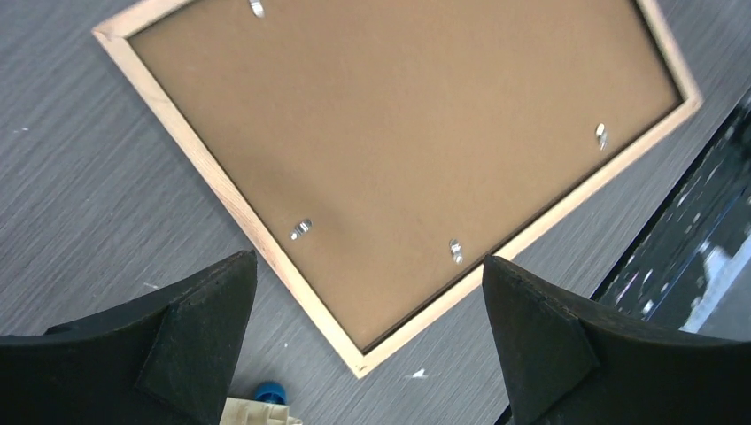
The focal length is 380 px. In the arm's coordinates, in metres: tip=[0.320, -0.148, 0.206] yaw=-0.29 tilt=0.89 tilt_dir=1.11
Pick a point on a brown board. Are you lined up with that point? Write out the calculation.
Brown board: at (390, 119)
Where the gripper would land, going straight down: (327, 235)
Offset right in the image ~ 0.052 m
Offset up in the image ~ 0.098 m
Image right, in the arm's axes = (cos(yaw), sin(yaw)) = (cos(-0.29), sin(-0.29)) = (0.958, -0.286)
Image up, in the arm's axes = (-sin(yaw), cos(yaw)) = (0.286, 0.958)
Move = offset right * image right + offset up * image up = 0.052 * (0.958, -0.286) + 0.098 * (0.286, 0.958) = (0.078, 0.079) m
New position = tip + move = (0.320, -0.148) + (0.078, 0.079) = (0.398, -0.069) m
Distance to move = sqrt(0.078**2 + 0.079**2) = 0.111 m
Lined up (within 0.02 m)? 0.111 >= 0.02, so no
